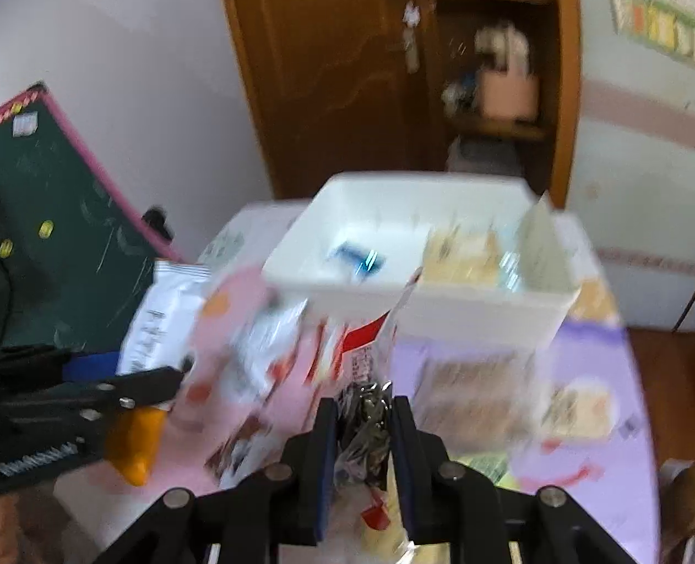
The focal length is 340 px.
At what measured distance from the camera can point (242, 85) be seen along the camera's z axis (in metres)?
1.384

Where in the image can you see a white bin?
(417,270)

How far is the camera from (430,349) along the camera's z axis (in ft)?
1.103

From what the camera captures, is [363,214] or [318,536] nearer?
[318,536]

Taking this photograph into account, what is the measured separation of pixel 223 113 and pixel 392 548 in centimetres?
158.1

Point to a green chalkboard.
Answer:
(64, 226)

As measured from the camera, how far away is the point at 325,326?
0.353m

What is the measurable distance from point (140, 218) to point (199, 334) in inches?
18.55

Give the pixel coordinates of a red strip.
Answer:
[365, 338]

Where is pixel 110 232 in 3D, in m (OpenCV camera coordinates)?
(-0.536, -0.127, 0.622)

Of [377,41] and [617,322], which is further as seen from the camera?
[377,41]

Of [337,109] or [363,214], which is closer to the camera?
[363,214]

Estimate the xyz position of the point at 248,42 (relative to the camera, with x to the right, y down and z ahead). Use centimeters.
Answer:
(-47.9, -115.5, 126.0)

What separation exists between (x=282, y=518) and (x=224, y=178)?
1515 millimetres

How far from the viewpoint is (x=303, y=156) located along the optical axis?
64.15 inches

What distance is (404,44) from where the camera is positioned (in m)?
1.149

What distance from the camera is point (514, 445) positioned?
0.204 metres

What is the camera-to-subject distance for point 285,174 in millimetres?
1721

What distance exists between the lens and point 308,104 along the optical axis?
143.7 cm

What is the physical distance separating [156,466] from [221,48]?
1608mm
